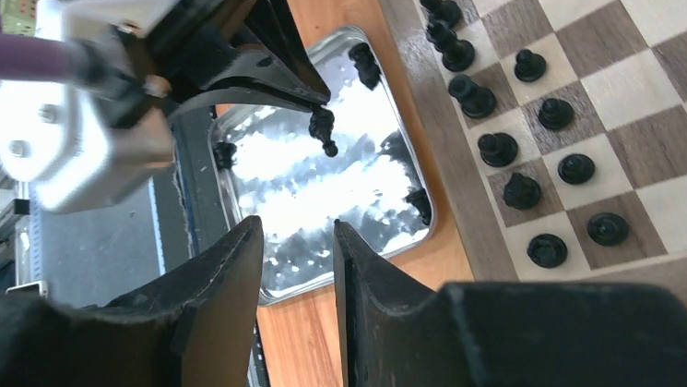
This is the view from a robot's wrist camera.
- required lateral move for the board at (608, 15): right
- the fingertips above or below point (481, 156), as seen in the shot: below
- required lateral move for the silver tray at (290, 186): left
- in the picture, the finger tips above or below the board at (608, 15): below
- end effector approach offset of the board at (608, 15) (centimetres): 11.0
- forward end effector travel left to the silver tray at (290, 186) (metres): 0.133
